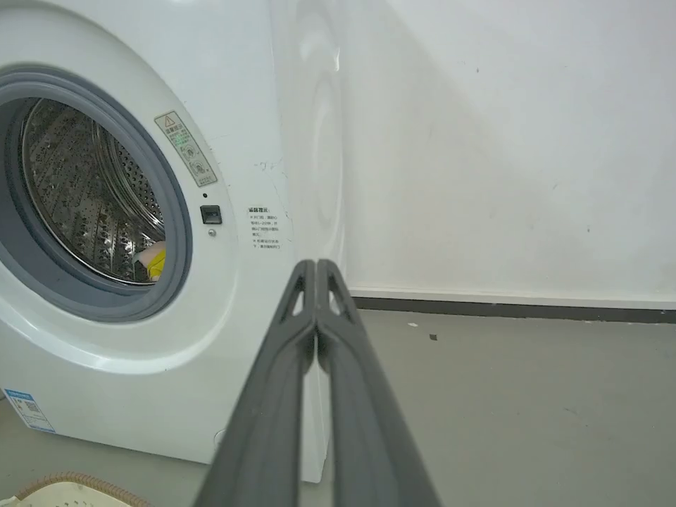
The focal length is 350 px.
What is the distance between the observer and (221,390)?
1.577 feet

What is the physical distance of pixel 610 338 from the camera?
86.5cm

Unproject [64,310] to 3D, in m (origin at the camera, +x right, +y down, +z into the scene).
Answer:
(-0.417, 0.088, 0.489)

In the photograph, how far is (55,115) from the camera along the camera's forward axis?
0.48 metres

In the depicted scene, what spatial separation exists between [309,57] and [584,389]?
32.09 inches

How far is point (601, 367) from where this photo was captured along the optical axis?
0.79 meters

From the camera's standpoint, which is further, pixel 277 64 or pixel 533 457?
pixel 533 457

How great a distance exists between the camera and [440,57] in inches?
27.96

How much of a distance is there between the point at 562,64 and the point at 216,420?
903mm

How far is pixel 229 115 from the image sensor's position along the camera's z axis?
0.31m

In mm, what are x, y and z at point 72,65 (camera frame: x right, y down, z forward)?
(-272, -193, 324)

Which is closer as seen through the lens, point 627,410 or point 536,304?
point 627,410

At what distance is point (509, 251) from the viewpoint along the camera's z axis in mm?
870

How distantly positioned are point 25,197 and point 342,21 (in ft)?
2.18

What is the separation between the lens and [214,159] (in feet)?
1.14

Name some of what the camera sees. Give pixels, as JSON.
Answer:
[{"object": "plush toy", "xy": [154, 261]}]

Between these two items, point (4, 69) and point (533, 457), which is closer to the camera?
point (4, 69)

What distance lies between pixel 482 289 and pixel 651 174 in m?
0.43
